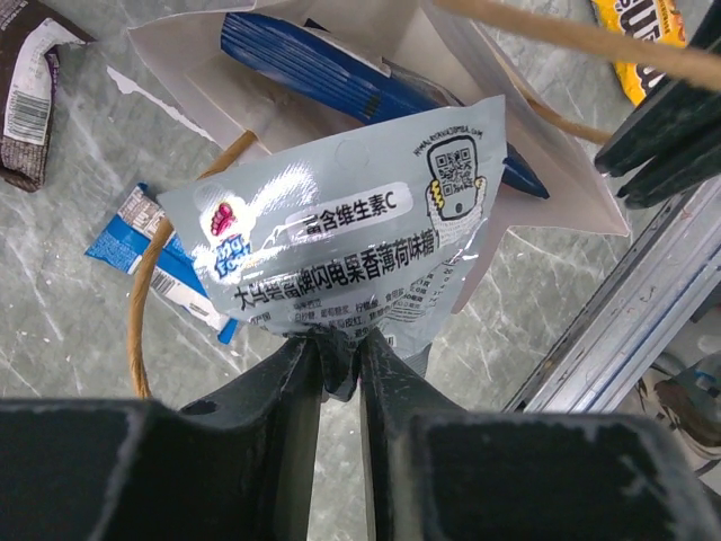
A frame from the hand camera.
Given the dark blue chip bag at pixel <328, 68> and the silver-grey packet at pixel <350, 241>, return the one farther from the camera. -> The dark blue chip bag
